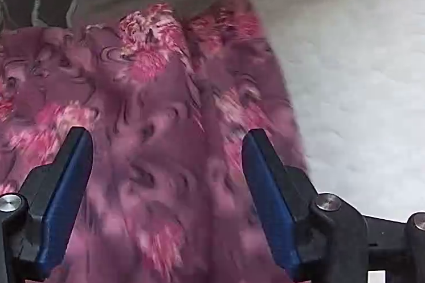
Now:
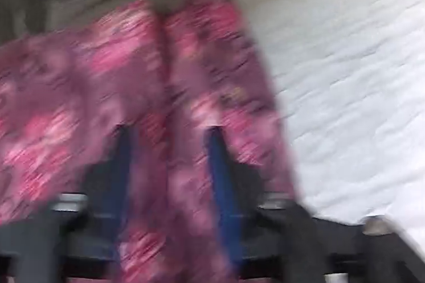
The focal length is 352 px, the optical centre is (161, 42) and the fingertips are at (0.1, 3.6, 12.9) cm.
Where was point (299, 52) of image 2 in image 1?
[314, 63]
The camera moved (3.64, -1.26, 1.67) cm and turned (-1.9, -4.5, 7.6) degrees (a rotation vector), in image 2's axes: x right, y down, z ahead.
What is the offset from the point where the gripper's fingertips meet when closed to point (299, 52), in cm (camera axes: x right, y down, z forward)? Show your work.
Same point in image 1: (314, 63)
Lens distortion: too large to triangulate
Depth ≈ 16.7 cm
Right of the camera ≈ 6.9 cm
Down from the camera ≈ 0.5 cm
From the fingertips = (right, down, depth) - fingertips = (6.9, 0.5, 16.7) - (0.1, 3.6, 12.9) = (6.8, -3.1, 3.8) cm
Would closing now pinch that exact spot? no
